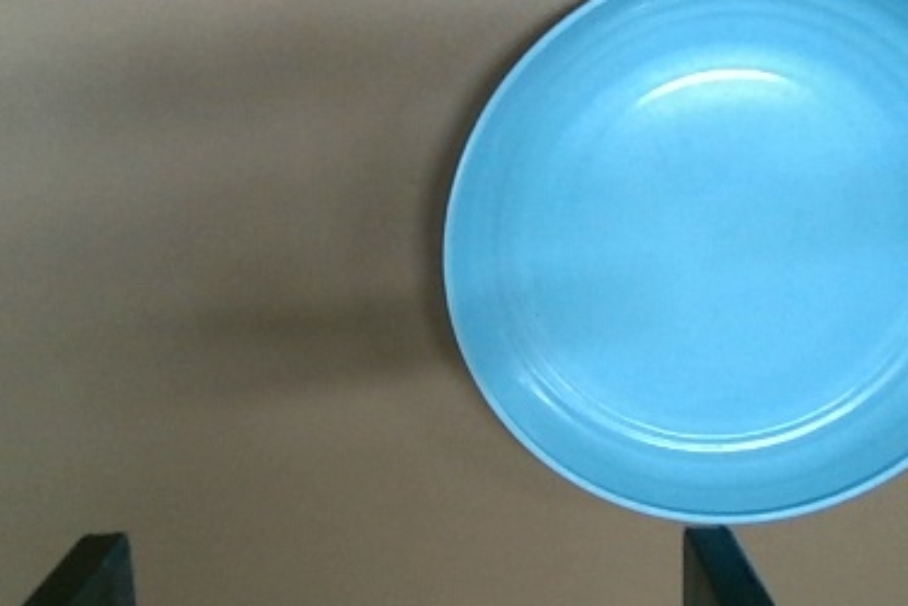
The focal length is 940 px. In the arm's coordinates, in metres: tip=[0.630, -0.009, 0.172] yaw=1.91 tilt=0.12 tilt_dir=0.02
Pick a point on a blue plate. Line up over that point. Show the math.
Blue plate: pixel (747, 216)
Spot straight below the gripper: (450, 281)
Gap right in the image ≈ 0.102 m
Gap up in the image ≈ 0.017 m
Image right, in the arm's axes = (cos(yaw), sin(yaw)) = (cos(1.91), sin(1.91)) = (-0.333, 0.943)
Image up, in the arm's axes = (-sin(yaw), cos(yaw)) = (-0.943, -0.333)
Move = gap right × image right + gap up × image up = 0.102 × (-0.333, 0.943) + 0.017 × (-0.943, -0.333) = (-0.050, 0.091) m
Target = tip + move = (0.630, -0.009) + (-0.050, 0.091) = (0.580, 0.082) m
Length of the move = √((-0.050)² + 0.091²) = 0.104 m
Lined up before the move (within 0.02 m)? 0.104 ≥ 0.02, so no
